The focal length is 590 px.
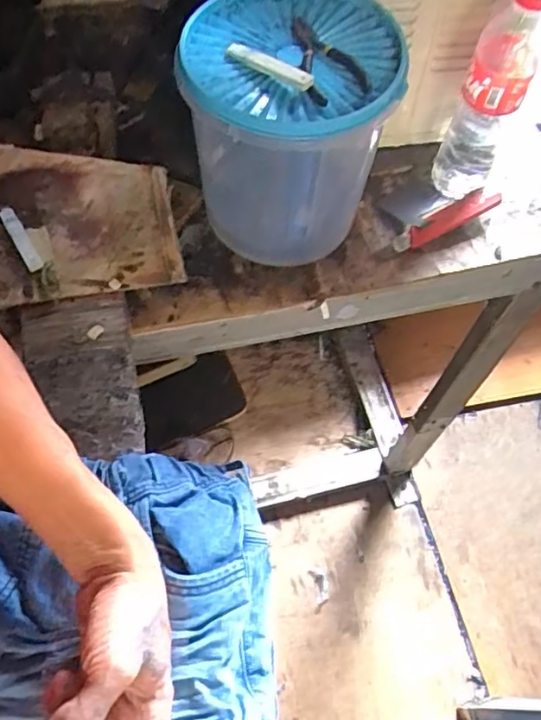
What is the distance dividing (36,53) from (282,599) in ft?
3.601

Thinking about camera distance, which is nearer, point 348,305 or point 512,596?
point 348,305

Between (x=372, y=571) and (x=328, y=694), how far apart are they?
272mm

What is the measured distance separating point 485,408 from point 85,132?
1168mm

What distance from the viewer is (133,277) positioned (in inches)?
22.61

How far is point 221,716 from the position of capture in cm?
38.7

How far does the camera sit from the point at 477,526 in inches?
54.37

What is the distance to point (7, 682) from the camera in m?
0.391

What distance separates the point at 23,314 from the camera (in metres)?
0.557

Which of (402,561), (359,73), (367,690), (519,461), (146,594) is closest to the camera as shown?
(146,594)

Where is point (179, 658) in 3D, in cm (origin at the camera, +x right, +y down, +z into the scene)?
(-6.4, 21.0, 40.7)

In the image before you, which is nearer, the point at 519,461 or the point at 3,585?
the point at 3,585

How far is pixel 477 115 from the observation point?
25.13 inches

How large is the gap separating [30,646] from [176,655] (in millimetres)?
103

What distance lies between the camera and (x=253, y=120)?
494mm

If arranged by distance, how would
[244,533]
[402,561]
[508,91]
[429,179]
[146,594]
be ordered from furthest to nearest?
1. [402,561]
2. [429,179]
3. [508,91]
4. [244,533]
5. [146,594]

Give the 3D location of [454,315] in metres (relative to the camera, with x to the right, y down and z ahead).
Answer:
(0.489, -0.117, 1.590)

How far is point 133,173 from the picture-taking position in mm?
639

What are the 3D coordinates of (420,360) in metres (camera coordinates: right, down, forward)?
(0.423, 0.002, 1.674)

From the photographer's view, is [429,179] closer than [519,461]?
Yes

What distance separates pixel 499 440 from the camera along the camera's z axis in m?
1.494

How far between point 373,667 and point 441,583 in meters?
0.249

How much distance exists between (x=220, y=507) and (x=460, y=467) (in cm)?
109.6
